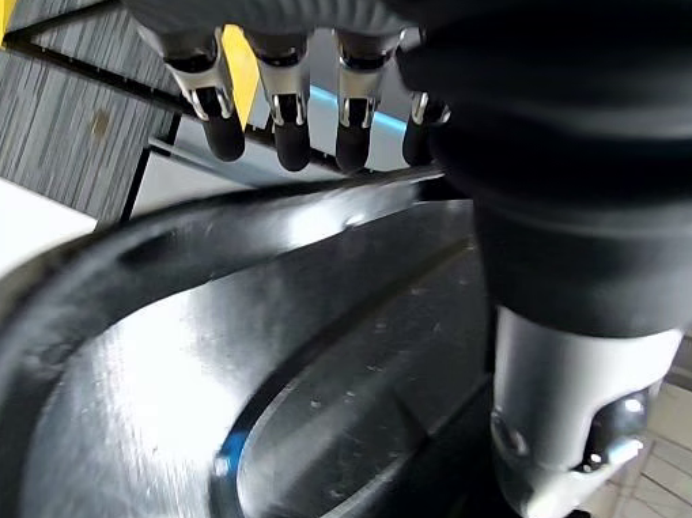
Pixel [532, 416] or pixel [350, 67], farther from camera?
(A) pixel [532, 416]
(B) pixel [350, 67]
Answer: B
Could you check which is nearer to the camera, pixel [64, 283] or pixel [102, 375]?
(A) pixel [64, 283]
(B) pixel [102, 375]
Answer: A
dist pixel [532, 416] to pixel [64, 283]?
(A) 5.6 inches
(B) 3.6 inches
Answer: B
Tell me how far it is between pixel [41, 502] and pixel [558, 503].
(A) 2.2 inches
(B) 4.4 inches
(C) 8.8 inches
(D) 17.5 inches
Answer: B
